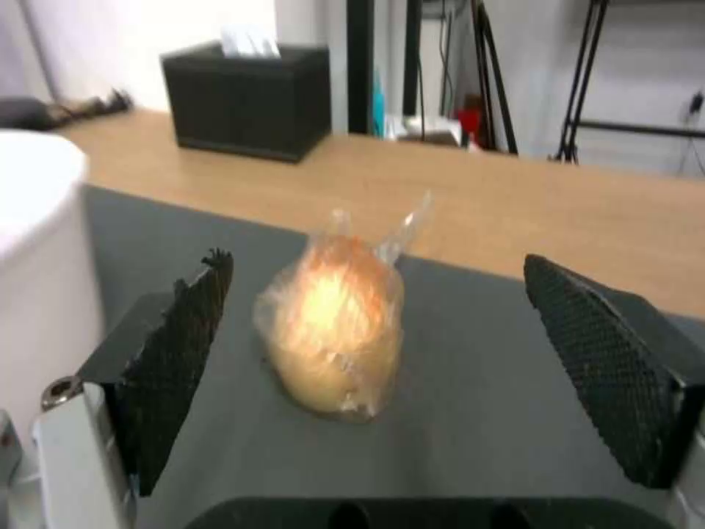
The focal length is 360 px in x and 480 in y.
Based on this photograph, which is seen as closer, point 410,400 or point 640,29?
point 410,400

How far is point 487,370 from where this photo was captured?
22.6 centimetres

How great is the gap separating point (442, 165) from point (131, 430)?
43.3cm

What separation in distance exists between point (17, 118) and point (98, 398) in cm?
73.5

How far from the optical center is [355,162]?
1.536 feet

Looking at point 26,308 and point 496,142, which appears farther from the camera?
point 496,142

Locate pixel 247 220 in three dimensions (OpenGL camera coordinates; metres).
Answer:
(-0.110, 0.032, -0.366)

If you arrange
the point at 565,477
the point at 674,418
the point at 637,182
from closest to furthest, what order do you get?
the point at 674,418, the point at 565,477, the point at 637,182

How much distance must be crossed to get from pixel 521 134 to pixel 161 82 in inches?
101.76

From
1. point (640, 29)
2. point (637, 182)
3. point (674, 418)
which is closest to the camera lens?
point (674, 418)

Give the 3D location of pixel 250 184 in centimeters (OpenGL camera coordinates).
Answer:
(-12.5, 6.9, -42.8)

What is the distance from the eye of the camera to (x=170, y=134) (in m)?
0.569

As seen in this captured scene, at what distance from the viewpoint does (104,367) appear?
7.4cm

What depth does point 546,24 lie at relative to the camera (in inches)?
92.57

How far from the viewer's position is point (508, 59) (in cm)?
251.5

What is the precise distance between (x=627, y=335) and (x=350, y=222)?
11.32 inches

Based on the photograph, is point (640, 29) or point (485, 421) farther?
point (640, 29)

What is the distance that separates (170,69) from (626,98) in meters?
2.732

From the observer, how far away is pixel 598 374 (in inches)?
3.59

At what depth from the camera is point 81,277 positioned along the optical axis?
0.221 metres

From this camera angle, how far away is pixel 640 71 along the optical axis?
219.6 centimetres

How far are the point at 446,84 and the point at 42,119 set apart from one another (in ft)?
4.822

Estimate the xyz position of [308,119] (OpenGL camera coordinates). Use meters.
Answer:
(-0.064, 0.149, -0.499)
